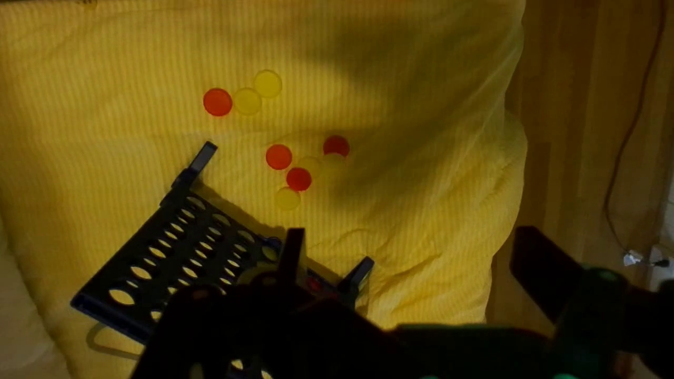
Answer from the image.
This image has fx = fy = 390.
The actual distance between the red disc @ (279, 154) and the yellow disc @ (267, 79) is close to 9.1 cm.
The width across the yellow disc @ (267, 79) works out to 3.1 cm.
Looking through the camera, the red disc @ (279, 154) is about 48.3 cm away.
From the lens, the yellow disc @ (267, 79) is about 44.7 cm away.
